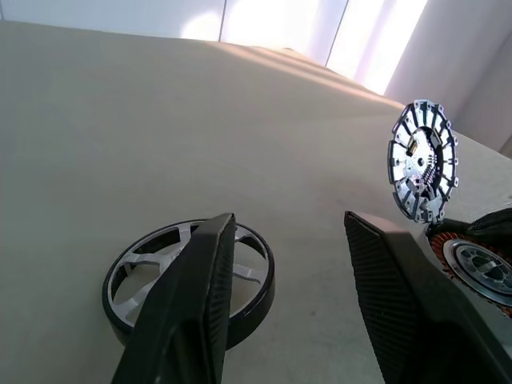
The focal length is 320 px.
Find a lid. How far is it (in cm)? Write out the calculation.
Location: (422, 159)
Edges: (423, 100), (423, 222)
Span in the image = 222 - 100 = 122 px
Actual span ≈ 9.2 cm
Depth = focal length × actual span / span in the image = 320 × 9.2 / 122 = 24.1 cm
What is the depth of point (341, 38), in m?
0.954
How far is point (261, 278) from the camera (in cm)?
14.3
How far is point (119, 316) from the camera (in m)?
0.128
